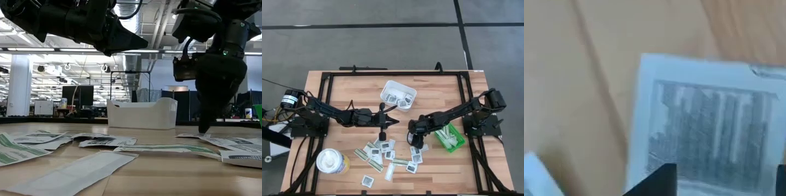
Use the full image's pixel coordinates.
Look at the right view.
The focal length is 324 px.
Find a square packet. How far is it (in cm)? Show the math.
Position in the image: (711, 135)
Endpoints: (631, 127), (785, 146)
Apparent span = √((785 − 631)² + (146 − 127)²) = 155 px
True span ≈ 5.7 cm
Depth = focal length × true span / apparent span = 324 × 5.7 / 155 = 11.9 cm
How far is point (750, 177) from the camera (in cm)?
11.6
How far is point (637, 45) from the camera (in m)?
0.120
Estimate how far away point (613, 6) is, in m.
0.121
